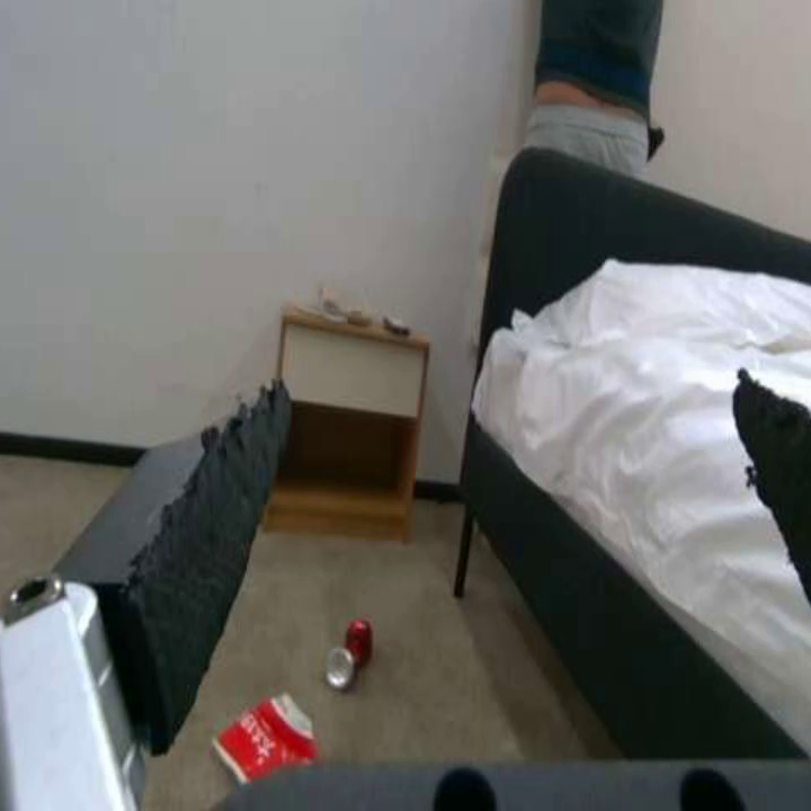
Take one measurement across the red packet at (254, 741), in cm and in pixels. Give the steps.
True span ~ 13.7 cm
Edges: (218, 754), (310, 723)
Span in the image = sqrt((310 - 218)**2 + (754 - 723)**2) = 97 px
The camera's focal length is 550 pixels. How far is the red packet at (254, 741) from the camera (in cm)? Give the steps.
Distance = focal length * true span / span in the image = 550 * 13.7 / 97 = 77.7 cm
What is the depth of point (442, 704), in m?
1.006
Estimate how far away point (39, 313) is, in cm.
143.2
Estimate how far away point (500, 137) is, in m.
1.753
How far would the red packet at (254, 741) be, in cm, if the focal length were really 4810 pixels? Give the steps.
Distance = focal length * true span / span in the image = 4810 * 13.7 / 97 = 679.4 cm
